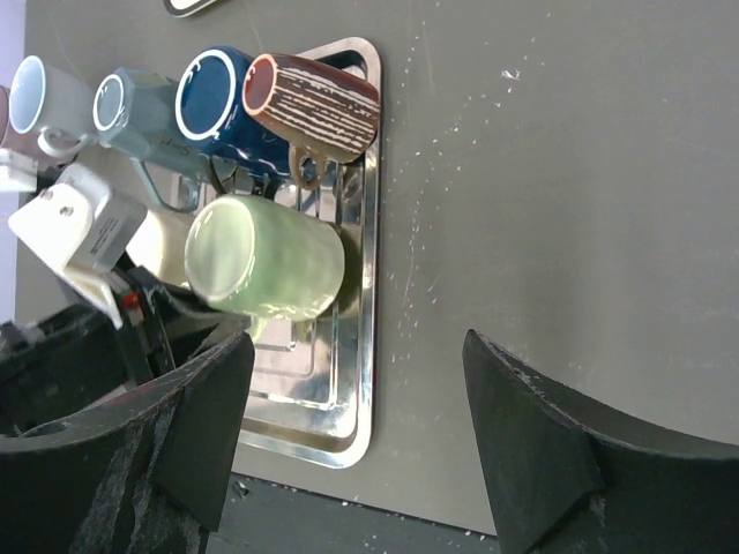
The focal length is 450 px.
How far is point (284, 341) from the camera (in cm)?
40.2
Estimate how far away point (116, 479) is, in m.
0.066
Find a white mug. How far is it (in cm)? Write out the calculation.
Position in the image: (50, 100)
Endpoints: (38, 138), (71, 77)
Apparent size = sqrt((71 - 38)^2 + (138 - 77)^2) = 69 px
True size: about 8.0 cm
Distance from the camera = focal length * true size / apparent size = 450 * 8.0 / 69 = 52.2 cm
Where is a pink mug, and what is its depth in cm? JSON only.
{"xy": [12, 137], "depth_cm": 55.2}
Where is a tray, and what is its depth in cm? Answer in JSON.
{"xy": [308, 406], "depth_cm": 38.3}
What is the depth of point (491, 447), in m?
0.118
